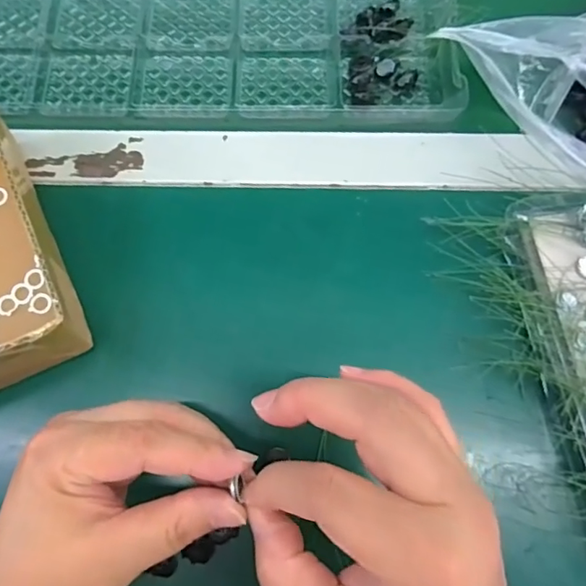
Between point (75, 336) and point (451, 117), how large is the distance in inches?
10.95

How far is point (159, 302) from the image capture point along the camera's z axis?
0.304 metres

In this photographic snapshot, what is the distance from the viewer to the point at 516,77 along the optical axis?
349 mm

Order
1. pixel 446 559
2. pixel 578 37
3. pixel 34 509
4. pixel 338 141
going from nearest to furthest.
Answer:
pixel 446 559 → pixel 34 509 → pixel 578 37 → pixel 338 141

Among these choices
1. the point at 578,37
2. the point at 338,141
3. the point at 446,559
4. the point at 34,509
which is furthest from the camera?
the point at 338,141

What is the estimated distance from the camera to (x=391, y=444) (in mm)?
172

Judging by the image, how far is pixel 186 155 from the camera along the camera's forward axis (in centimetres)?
33.0

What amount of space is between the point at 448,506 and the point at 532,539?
0.157m

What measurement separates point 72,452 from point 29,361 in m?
0.094

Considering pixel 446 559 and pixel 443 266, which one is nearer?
pixel 446 559

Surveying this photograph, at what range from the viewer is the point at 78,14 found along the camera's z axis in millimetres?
359

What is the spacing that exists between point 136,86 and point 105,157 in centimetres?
6.3

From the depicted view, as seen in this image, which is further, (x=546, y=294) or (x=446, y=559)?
(x=546, y=294)

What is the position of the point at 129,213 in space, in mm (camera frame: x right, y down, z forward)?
(-107, -53, 316)

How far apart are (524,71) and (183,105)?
22.8cm

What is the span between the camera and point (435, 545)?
161 millimetres

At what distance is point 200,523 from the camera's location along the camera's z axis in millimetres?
191

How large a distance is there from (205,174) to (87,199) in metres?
0.079

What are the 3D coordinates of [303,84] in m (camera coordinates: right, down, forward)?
(0.005, -0.151, 0.360)

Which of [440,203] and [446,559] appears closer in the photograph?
[446,559]

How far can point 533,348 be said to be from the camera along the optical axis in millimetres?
297

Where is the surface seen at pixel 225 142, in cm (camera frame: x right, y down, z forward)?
(-4.7, -10.3, 33.5)

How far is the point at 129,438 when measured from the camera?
184 mm
